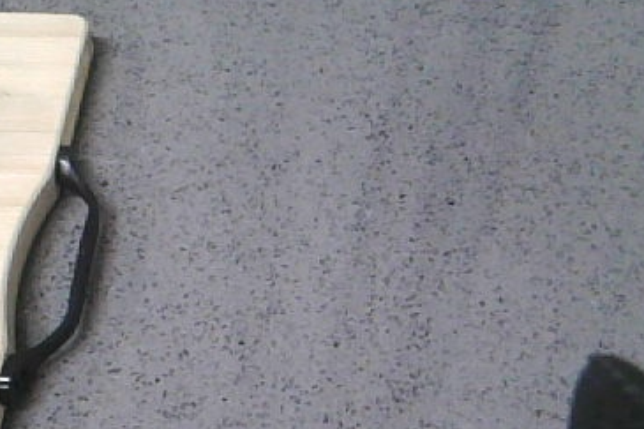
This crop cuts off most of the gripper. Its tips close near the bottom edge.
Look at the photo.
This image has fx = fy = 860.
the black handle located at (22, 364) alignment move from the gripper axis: Left: 3.3 inches, down: 3.6 inches
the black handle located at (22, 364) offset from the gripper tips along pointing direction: 6.4 inches
